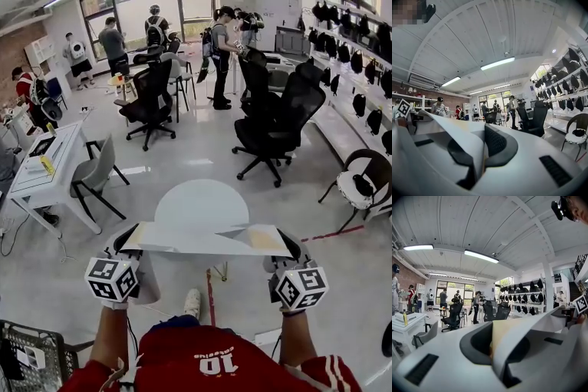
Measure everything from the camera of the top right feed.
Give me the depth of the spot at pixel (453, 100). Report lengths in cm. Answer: 424.2 centimetres
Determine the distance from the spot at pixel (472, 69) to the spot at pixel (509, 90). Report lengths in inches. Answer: 142.4 inches
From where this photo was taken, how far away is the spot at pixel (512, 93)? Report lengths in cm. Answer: 485.8 centimetres
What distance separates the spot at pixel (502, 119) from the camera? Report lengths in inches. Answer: 111.1 inches
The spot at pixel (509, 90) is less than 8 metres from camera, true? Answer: Yes
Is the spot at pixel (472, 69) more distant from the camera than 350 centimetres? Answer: No
